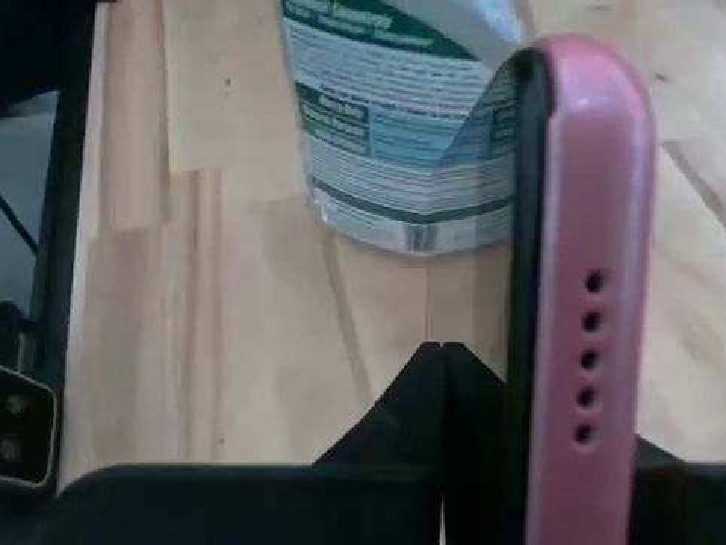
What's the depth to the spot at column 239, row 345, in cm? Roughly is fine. 25
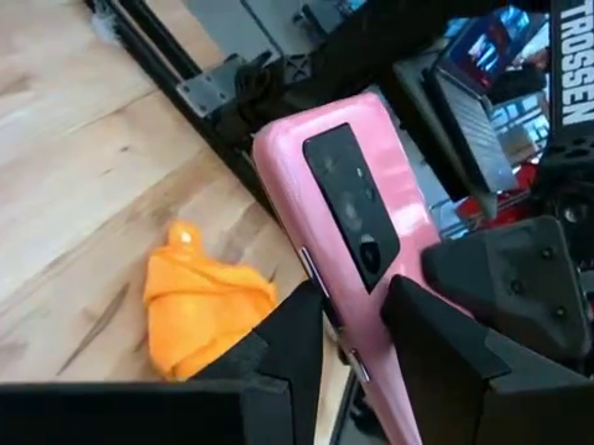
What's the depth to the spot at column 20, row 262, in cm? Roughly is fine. 34
